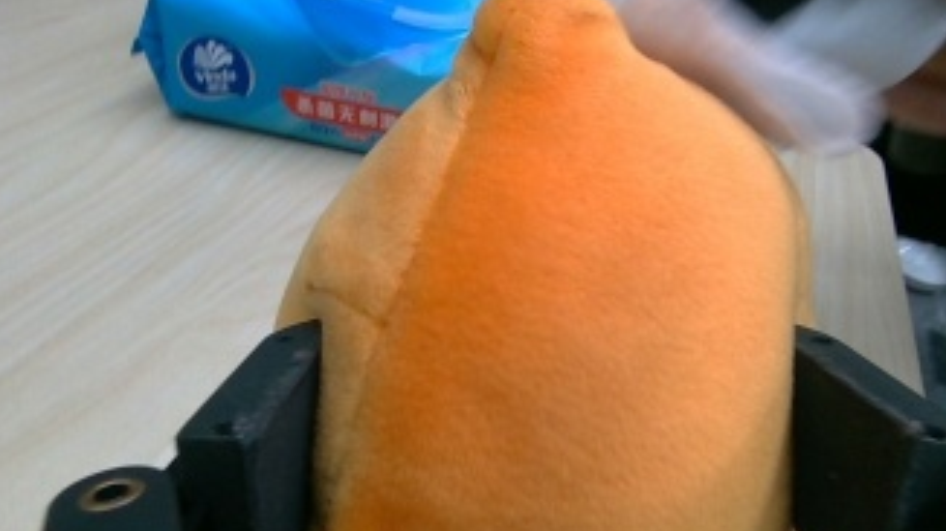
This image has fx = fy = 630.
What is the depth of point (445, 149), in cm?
8.1
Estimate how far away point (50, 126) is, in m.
0.286
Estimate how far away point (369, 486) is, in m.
0.075
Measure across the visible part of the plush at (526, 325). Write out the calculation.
True size ≈ 7.3 cm
Edge pixels: (281, 312), (790, 340)
Size in pixels = √((790 − 281)² + (340 − 312)²) = 510 px
